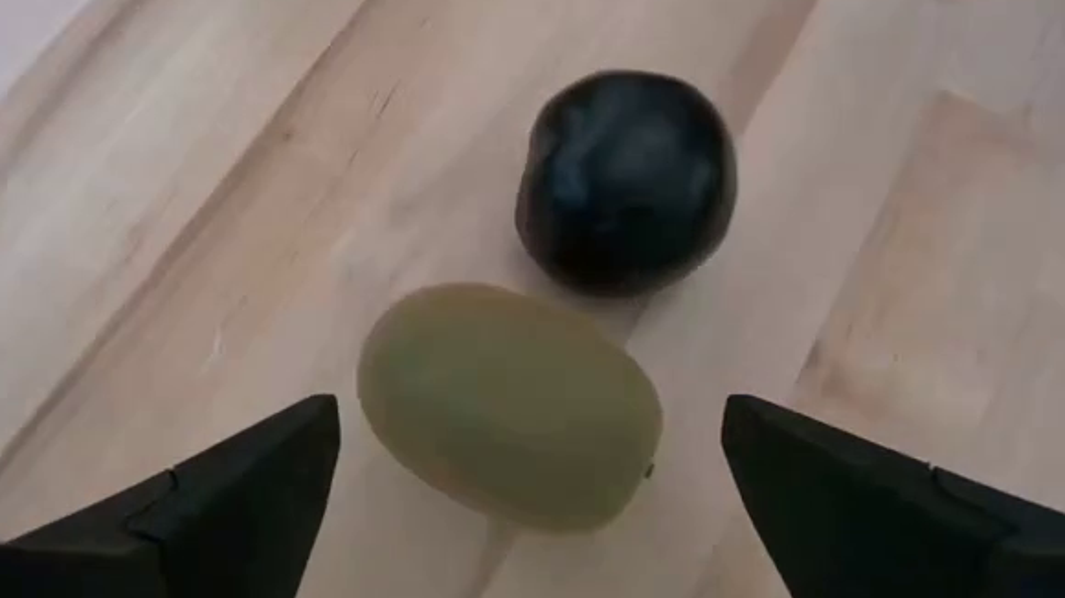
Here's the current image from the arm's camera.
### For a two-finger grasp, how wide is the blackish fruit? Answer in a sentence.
I'd say 53 mm.

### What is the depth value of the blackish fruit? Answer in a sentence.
The blackish fruit sits about 136 mm away.

